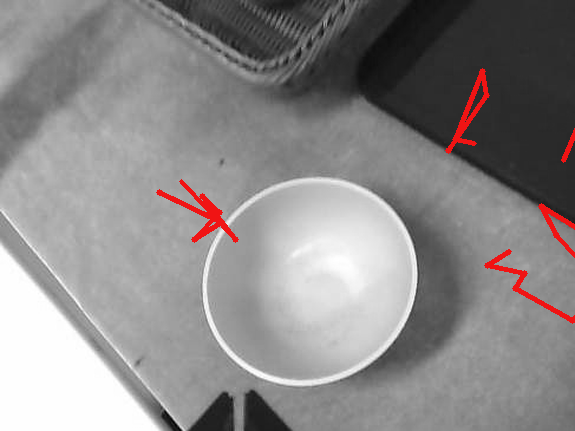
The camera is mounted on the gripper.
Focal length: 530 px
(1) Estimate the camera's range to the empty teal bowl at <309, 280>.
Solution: 35.2 cm
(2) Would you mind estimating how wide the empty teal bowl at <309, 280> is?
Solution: 11.9 cm
